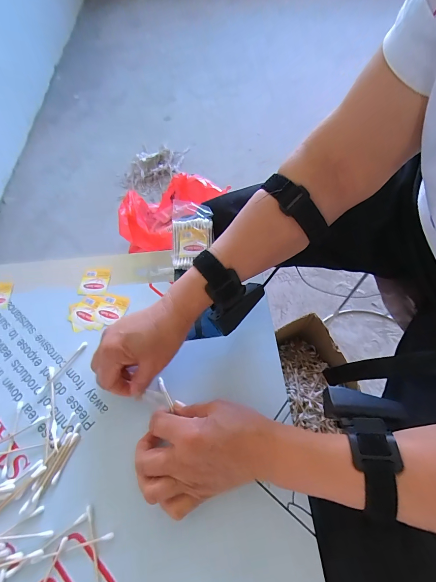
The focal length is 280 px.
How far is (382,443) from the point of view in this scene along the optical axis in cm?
23.3

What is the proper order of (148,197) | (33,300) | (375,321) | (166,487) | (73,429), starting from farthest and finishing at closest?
(148,197), (375,321), (33,300), (73,429), (166,487)

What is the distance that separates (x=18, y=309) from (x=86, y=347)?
11.8 centimetres

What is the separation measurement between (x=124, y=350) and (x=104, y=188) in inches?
43.80

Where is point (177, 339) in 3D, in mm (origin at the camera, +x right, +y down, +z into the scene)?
(-41, 49, 288)

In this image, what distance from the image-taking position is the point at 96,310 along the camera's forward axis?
1.252 feet

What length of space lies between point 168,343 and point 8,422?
205 millimetres

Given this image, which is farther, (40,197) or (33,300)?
(40,197)

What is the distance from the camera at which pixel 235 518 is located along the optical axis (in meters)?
0.283

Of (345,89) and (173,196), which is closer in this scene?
(173,196)

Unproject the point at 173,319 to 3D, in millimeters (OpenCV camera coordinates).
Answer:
(-45, 28, 283)

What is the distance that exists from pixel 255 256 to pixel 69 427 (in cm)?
27.1

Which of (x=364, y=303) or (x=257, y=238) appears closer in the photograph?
(x=257, y=238)

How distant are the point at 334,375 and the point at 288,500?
162 millimetres

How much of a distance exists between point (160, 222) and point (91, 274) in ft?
1.666

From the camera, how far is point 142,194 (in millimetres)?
1177

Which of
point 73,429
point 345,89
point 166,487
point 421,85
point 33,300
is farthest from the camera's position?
point 345,89

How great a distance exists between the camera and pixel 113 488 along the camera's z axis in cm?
27.9

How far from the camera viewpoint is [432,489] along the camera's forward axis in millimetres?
207

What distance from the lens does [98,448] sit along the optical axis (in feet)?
0.977

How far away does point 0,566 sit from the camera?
24.9cm

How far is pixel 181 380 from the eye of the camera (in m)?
0.334

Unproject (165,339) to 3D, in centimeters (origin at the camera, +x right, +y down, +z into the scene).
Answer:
(-5.2, 4.8, 28.3)
